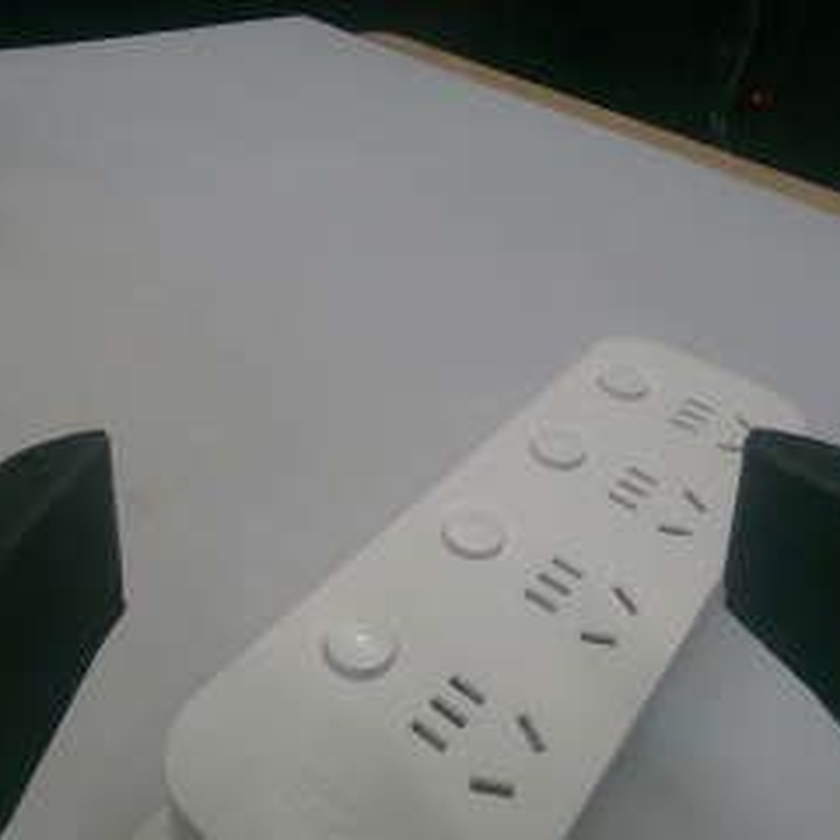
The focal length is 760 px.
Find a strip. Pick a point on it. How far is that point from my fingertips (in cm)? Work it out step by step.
Where the fingertips would meet: pixel (402, 463), depth ≈ 11.2 cm
Strip: pixel (512, 596), depth ≈ 16.6 cm
Ahead = object depth - fingertip depth = 16.6 - 11.2 = 5.4 cm
Right of the fingertips ≈ 2.8 cm
Down from the fingertips ≈ 3.2 cm
Total distance = √(ahead² + right² + down²) = √(5.4² + 2.8² + 3.2²) = 6.9 cm
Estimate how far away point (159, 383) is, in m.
0.269
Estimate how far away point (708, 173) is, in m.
0.470
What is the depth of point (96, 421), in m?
0.251
